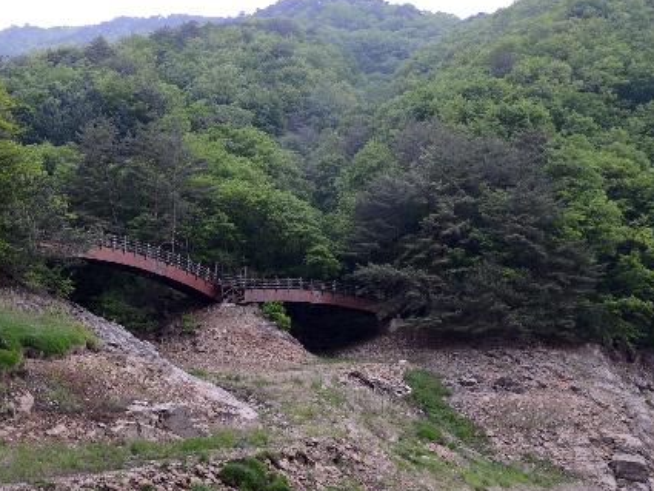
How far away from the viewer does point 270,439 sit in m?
23.2

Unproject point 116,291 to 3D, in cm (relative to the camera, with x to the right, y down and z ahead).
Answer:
(-1045, 228, 4217)

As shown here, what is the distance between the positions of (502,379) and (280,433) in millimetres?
17062

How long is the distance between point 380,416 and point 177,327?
13082mm

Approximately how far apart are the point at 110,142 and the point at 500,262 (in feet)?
75.4

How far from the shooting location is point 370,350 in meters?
43.2

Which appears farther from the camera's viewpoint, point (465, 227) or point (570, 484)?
point (465, 227)

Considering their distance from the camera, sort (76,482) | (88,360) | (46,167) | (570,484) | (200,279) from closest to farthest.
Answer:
(76,482) < (88,360) < (570,484) < (200,279) < (46,167)

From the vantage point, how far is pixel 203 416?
2365 cm

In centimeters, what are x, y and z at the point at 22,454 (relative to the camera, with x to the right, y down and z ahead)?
(-634, 435, 1770)

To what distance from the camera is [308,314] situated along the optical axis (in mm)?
48272

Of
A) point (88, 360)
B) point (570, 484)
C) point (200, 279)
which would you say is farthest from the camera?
point (200, 279)

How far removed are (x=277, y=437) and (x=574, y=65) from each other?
179 feet

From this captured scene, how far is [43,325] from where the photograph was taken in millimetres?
26376

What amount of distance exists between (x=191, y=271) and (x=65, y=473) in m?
25.5

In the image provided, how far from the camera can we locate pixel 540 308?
41740 mm

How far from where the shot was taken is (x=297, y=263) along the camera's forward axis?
50460 millimetres

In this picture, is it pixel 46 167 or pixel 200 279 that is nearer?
pixel 200 279

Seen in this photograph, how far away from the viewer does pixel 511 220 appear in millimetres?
43677

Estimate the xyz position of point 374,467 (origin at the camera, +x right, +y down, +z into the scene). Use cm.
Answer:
(136, 636, 2477)

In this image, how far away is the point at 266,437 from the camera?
23129 mm

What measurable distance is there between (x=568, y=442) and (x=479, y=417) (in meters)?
3.58

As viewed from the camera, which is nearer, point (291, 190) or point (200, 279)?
point (200, 279)
